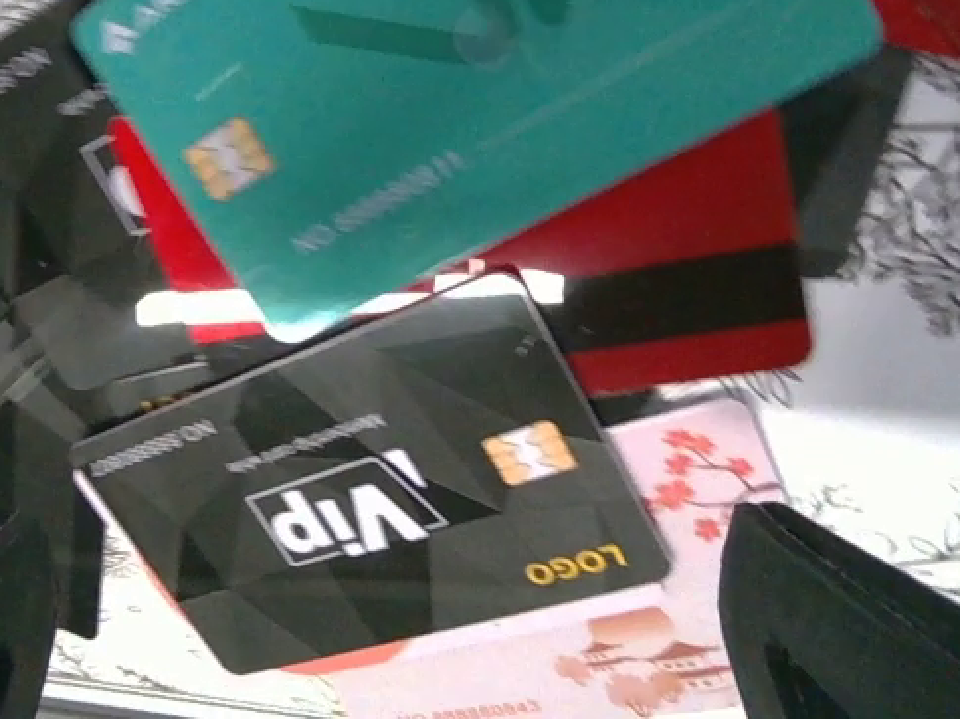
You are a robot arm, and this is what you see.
When the black card at pixel (349, 496) is pulled away from the red card at pixel (670, 252), which side of the black card at pixel (349, 496) goes last, left or right? Return JSON.
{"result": "right"}
If the black card at pixel (349, 496) tows the red card at pixel (670, 252) behind it, which way is the pair heading in the image, right or left? Return JSON.
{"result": "left"}
Which of the black card at pixel (349, 496) or the red card at pixel (670, 252) leaves more empty space between itself and the top of the image? Return JSON.
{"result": "the black card"}
